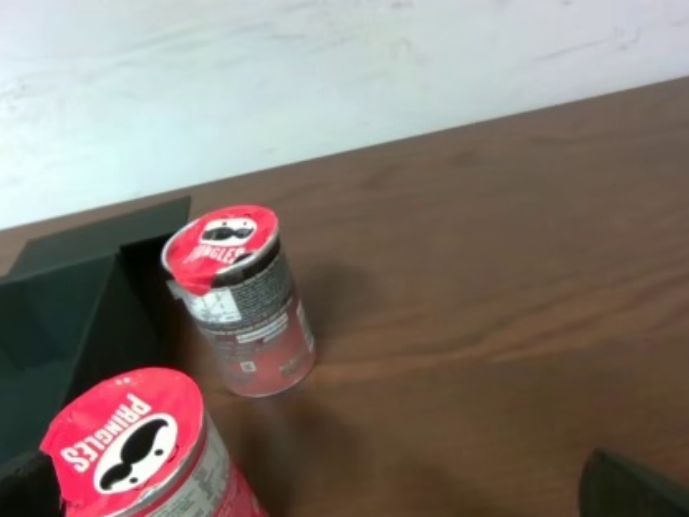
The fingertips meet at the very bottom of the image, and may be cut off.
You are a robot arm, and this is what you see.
pointing at the container at (168, 516): required horizontal and vertical move
Say it as you would aloud.
Answer:
Left: two inches, down: three inches.
